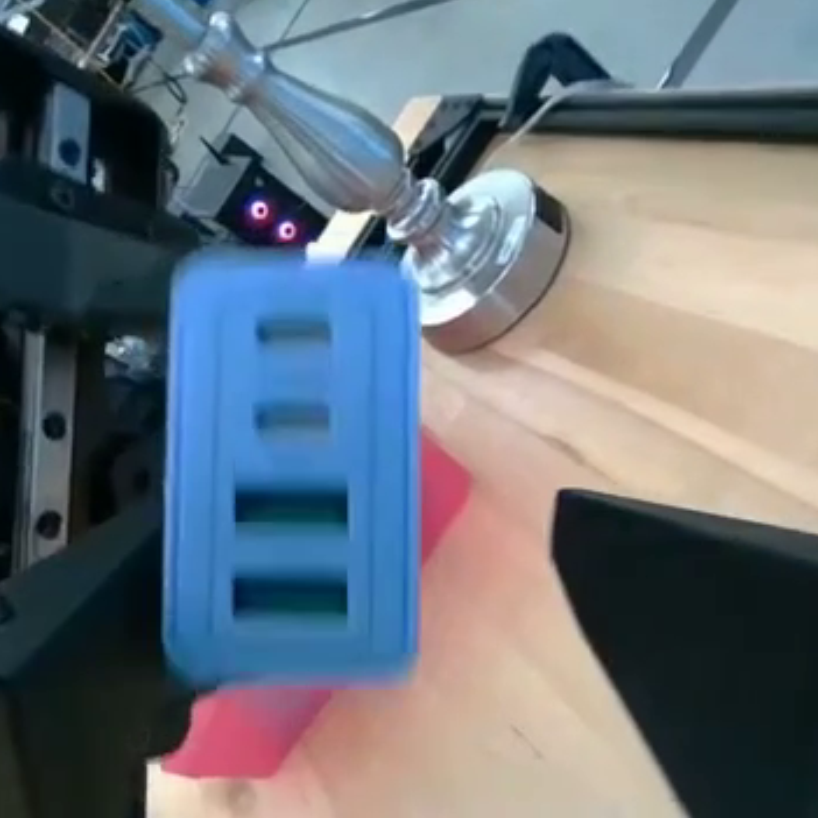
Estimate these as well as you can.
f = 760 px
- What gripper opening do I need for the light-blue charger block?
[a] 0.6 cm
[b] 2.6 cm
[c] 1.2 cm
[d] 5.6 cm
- [b]
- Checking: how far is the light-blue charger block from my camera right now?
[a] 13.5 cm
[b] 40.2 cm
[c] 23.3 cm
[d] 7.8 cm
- [d]
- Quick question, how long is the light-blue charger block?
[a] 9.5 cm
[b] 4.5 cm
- [b]
